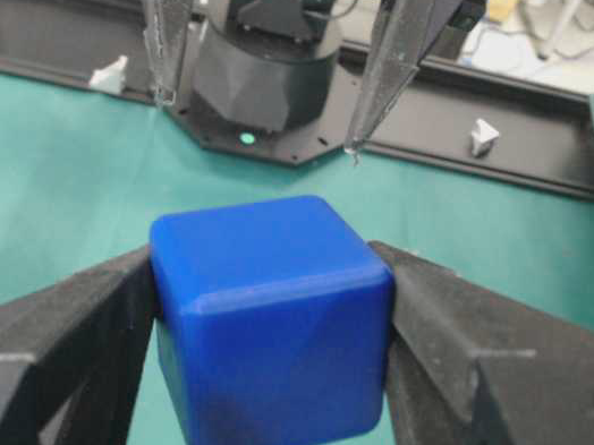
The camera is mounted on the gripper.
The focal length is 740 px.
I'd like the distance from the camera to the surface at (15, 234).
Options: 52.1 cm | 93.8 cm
52.1 cm

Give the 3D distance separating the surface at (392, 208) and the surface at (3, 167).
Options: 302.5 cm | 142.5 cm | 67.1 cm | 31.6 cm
31.6 cm

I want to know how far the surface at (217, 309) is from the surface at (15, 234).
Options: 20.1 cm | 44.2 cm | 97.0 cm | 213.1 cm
44.2 cm

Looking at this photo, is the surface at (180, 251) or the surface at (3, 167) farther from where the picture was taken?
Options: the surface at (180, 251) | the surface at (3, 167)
the surface at (3, 167)

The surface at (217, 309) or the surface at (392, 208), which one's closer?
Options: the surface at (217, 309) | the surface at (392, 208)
the surface at (217, 309)

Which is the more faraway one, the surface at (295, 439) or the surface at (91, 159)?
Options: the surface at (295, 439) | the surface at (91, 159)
the surface at (91, 159)

